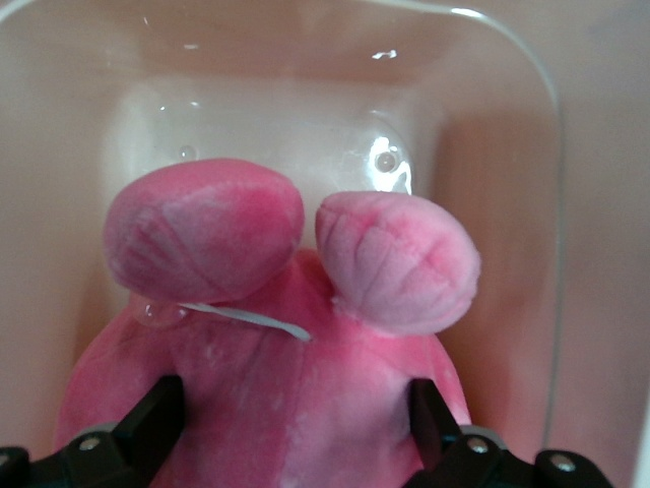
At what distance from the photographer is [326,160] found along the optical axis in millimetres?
230

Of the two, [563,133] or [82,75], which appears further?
[82,75]

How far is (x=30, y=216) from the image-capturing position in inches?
6.91

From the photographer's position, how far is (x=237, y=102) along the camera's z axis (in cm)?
22.2

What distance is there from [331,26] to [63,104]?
5.19 inches

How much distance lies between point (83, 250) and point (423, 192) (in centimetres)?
19.3

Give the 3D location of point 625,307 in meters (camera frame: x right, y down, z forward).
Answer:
(0.095, 0.020, 0.124)

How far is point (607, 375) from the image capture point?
0.417 ft

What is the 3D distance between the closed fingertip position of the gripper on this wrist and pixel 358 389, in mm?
33

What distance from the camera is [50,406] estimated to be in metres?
0.191

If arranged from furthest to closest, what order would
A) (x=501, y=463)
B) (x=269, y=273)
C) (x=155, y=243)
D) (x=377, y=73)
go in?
1. (x=377, y=73)
2. (x=269, y=273)
3. (x=155, y=243)
4. (x=501, y=463)

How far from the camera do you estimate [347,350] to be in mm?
147

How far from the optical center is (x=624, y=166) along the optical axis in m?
0.127

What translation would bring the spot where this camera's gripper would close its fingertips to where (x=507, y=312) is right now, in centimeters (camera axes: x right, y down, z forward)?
(9.2, -3.0, 1.2)

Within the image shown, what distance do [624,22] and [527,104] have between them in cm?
4.1

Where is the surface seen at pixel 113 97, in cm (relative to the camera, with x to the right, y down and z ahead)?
(-11.5, -8.0, 20.9)

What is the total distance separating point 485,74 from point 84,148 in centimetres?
20.3

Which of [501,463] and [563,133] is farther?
[563,133]

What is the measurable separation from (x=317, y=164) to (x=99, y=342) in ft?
0.467

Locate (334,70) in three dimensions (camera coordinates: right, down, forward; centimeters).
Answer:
(0.4, -9.6, 21.6)

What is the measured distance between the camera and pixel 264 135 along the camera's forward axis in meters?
0.226

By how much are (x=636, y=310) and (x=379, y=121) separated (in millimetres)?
156

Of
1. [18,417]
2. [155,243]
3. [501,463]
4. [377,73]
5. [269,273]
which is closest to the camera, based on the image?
[501,463]

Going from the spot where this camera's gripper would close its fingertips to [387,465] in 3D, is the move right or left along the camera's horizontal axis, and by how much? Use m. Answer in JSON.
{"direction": "right", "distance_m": 0.032}

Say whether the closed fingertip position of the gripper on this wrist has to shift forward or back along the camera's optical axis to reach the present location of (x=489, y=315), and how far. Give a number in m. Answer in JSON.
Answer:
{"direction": "forward", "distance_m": 0.025}

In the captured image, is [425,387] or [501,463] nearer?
[501,463]

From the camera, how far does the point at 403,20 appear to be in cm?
17.3
